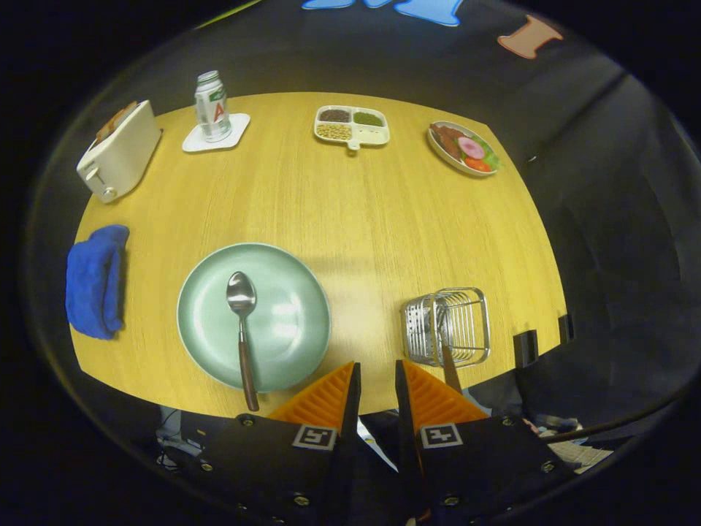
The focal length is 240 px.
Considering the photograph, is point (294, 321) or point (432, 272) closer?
point (294, 321)

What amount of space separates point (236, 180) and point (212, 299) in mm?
233

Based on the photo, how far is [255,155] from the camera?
37.9 centimetres

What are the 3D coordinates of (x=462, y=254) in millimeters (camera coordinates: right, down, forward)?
(200, -18, 388)

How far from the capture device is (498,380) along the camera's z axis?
1098 mm

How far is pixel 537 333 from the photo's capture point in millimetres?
353

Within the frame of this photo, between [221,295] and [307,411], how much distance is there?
245 millimetres

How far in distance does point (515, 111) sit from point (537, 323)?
772mm

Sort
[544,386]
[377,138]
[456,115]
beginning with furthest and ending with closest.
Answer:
[544,386]
[456,115]
[377,138]

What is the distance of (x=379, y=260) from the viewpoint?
35.6cm

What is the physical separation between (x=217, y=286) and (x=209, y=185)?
208 millimetres

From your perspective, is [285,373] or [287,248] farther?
[287,248]

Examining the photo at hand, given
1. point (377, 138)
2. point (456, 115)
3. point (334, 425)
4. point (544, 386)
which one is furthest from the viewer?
point (544, 386)

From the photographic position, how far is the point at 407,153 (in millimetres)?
462

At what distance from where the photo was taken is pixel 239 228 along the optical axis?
12.80 inches

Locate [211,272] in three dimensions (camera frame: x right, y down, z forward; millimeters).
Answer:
(-188, 14, 275)

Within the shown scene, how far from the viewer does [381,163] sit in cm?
43.4

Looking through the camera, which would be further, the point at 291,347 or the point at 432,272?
the point at 432,272

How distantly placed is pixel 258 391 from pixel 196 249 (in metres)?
0.241

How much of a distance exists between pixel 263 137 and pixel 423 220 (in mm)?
381

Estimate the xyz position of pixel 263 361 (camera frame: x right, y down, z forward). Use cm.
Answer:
(-11.5, 14.2, 26.0)

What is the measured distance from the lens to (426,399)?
87mm

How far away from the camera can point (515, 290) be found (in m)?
0.380
